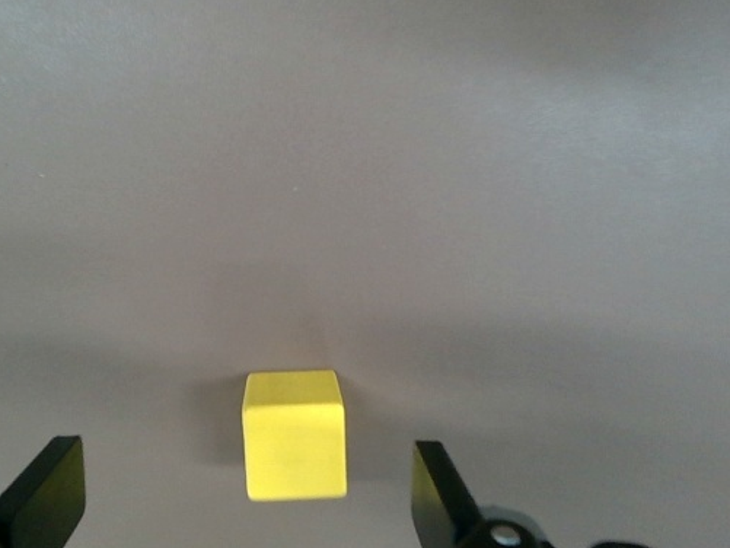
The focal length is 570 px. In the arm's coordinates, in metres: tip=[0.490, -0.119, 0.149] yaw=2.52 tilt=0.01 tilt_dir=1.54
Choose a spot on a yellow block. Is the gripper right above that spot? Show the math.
Yellow block: pixel (292, 408)
Going straight down, the gripper lands at: (266, 325)
Gap right in the image ≈ 0.012 m
Gap up in the image ≈ -0.029 m
Image right, in the arm's axes = (cos(yaw), sin(yaw)) = (cos(2.52), sin(2.52)) = (-0.813, 0.582)
Image up, in the arm's axes = (-sin(yaw), cos(yaw)) = (-0.582, -0.813)
Move = gap right * image right + gap up * image up = 0.012 * (-0.813, 0.582) + (-0.029) * (-0.582, -0.813) = (0.007, 0.031) m
Goal = tip + move = (0.490, -0.119) + (0.007, 0.031) = (0.497, -0.088) m
Distance to move = sqrt(0.007^2 + 0.031^2) = 0.032 m
Lined up (within 0.02 m)? 0.032 >= 0.02, so no
